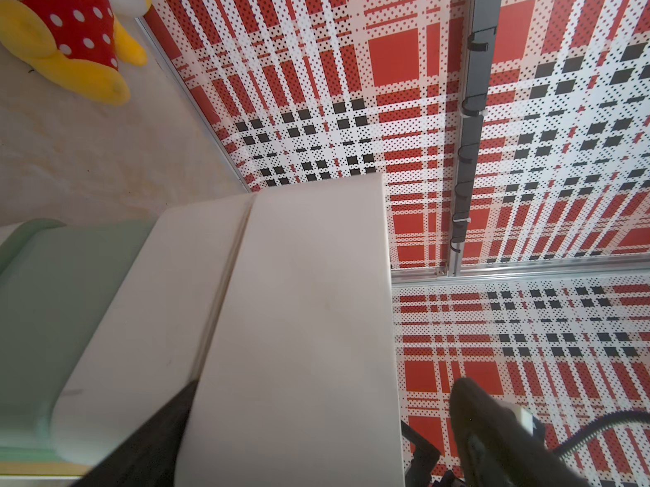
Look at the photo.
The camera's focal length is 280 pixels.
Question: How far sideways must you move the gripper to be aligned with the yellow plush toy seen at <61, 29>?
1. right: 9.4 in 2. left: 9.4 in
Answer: 2

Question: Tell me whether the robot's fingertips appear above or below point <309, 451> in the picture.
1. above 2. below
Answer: 1

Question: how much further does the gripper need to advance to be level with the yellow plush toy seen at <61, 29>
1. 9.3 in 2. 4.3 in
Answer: 1

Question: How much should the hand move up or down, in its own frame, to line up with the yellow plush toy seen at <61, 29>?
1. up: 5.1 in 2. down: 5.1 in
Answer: 1

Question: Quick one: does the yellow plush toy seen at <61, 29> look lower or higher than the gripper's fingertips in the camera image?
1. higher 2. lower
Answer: 1

